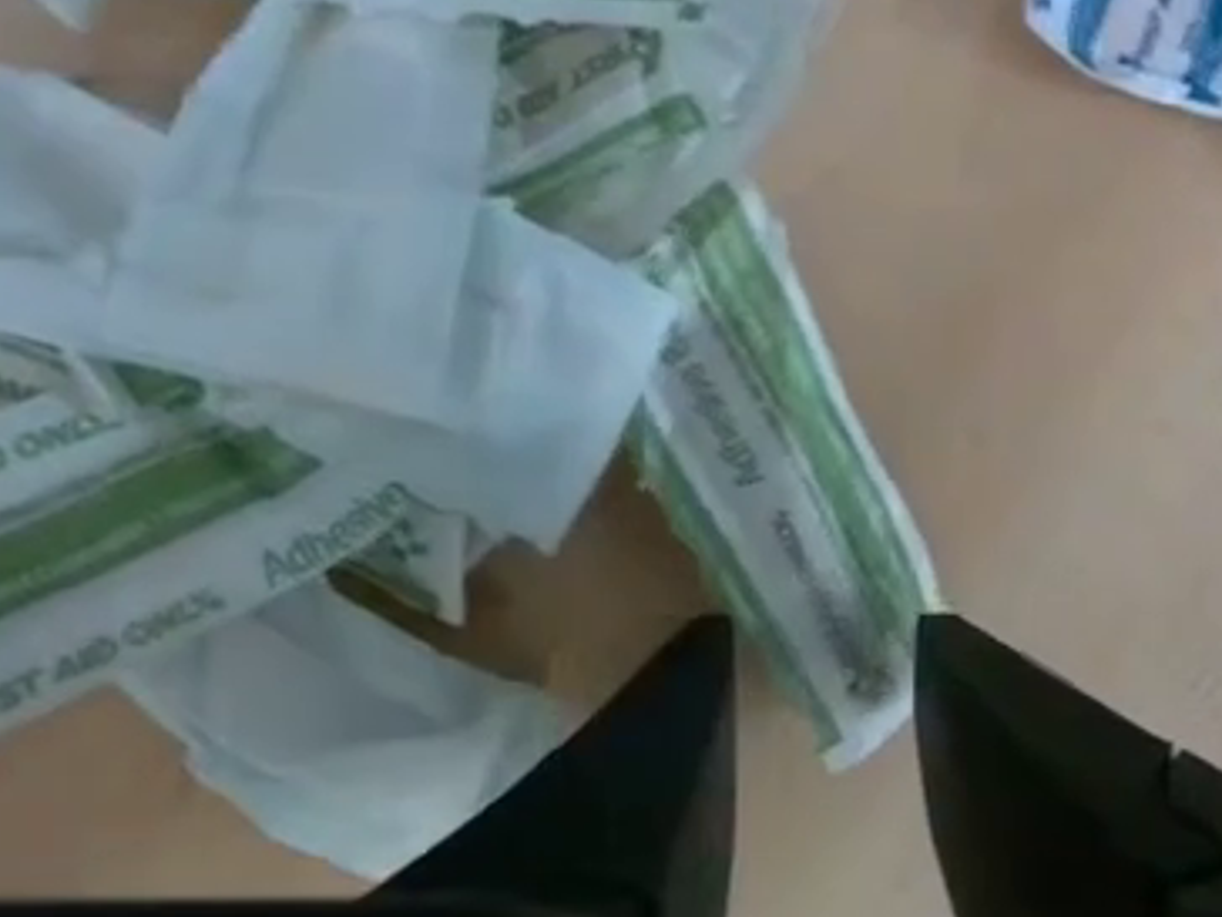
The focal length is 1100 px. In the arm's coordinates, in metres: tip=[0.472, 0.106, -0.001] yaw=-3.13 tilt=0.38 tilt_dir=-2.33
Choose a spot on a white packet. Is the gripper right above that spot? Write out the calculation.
White packet: pixel (763, 471)
Spot straight below the gripper: (854, 668)
Error right in the image ≈ -0.010 m
Error up in the image ≈ 0.020 m
Image right, in the arm's axes = (cos(yaw), sin(yaw)) = (cos(-3.13), sin(-3.13)) = (-1.000, -0.012)
Image up, in the arm's axes = (-sin(yaw), cos(yaw)) = (0.012, -1.000)
Move = error right × image right + error up × image up = -0.010 × (-1.000, -0.012) + 0.020 × (0.012, -1.000) = (0.010, -0.020) m
Target = tip + move = (0.472, 0.106) + (0.010, -0.020) = (0.482, 0.086) m
Length of the move = √(0.010² + (-0.020)²) = 0.022 m
Lined up (within 0.02 m)? 0.022 ≥ 0.02, so no
